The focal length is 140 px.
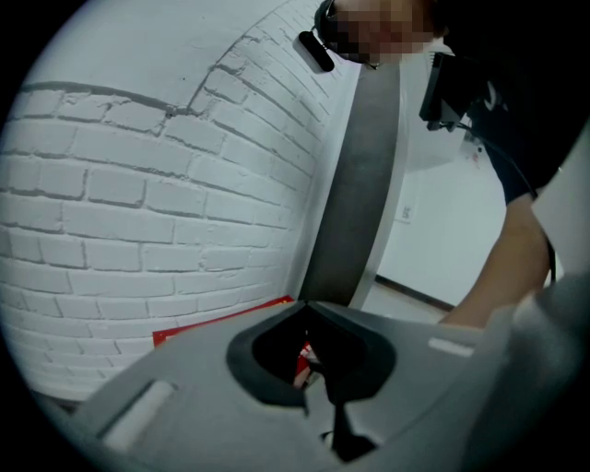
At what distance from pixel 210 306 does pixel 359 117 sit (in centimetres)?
79.5

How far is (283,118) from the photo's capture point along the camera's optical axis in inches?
11.46

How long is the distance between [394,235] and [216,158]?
7.222ft

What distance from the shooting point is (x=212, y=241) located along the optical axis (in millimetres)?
276

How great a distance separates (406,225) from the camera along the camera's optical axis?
1.658 metres

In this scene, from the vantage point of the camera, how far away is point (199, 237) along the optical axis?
0.830 feet

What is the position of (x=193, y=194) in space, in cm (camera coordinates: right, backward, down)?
(-19.7, -22.1, -7.5)

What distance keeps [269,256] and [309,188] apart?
0.252m

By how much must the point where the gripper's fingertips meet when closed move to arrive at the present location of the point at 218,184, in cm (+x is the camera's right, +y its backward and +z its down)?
(-16.6, -14.1, -15.5)

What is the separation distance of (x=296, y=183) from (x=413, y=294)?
86.57 inches

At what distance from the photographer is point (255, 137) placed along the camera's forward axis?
26.7cm

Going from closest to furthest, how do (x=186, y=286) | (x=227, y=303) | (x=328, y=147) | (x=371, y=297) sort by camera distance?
(x=186, y=286), (x=227, y=303), (x=328, y=147), (x=371, y=297)

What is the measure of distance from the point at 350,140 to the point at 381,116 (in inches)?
5.91

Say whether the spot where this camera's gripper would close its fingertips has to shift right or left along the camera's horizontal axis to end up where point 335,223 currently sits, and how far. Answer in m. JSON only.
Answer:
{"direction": "right", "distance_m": 0.119}

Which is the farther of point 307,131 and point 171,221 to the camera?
point 307,131

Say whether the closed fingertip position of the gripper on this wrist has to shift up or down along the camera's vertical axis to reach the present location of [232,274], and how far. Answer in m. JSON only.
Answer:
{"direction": "down", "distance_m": 0.050}

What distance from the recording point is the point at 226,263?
315 mm

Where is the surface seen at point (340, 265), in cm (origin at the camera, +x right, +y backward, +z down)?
(14.1, -43.6, 9.9)

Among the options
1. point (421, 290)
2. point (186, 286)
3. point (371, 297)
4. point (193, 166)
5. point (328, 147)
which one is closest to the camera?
point (193, 166)

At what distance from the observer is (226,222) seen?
287 mm

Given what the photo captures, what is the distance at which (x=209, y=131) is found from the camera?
199 millimetres

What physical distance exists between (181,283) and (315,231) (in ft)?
1.426

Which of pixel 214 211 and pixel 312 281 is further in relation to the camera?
pixel 312 281

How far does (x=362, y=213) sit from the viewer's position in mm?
406

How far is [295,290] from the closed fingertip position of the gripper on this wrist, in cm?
45.5

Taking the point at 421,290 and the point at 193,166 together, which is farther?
the point at 421,290

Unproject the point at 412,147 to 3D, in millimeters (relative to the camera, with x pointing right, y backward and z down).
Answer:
(1733, -1529, -1311)
